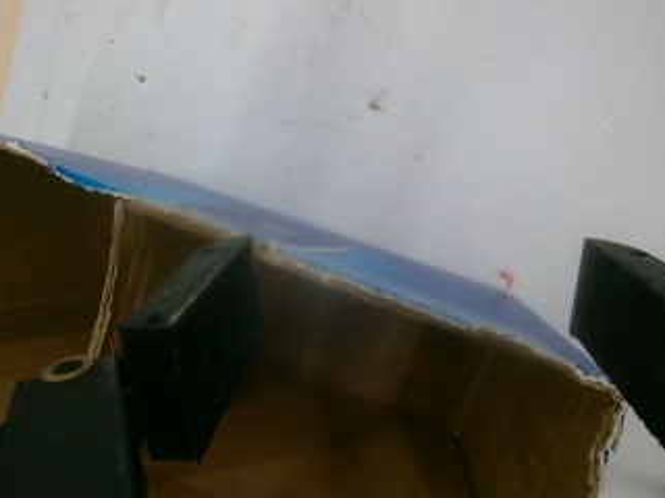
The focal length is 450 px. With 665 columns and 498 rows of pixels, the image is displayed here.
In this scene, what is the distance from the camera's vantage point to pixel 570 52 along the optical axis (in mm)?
257

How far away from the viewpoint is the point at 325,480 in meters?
0.192

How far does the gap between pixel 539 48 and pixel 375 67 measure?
0.327ft

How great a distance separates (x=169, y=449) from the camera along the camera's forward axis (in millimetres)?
76

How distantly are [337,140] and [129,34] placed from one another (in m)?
0.156

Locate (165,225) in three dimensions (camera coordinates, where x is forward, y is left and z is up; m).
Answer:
(0.154, 0.055, 0.008)

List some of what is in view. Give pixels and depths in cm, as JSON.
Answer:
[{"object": "box wall", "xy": [368, 343], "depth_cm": 28.5}]

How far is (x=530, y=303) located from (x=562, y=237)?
4.5 cm

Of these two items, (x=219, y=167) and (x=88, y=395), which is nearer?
(x=88, y=395)

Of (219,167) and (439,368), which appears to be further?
(219,167)

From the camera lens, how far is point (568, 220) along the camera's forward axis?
26.3 centimetres

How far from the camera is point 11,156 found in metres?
0.206

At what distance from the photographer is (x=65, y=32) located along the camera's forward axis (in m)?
0.315

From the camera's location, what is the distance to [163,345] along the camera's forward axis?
0.069m

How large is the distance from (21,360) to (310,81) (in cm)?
21.4

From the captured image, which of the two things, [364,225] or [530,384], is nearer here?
[530,384]

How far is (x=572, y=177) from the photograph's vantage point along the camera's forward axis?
261 mm

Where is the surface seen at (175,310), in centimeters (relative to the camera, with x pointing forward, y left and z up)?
(7.1, 2.4, -0.9)
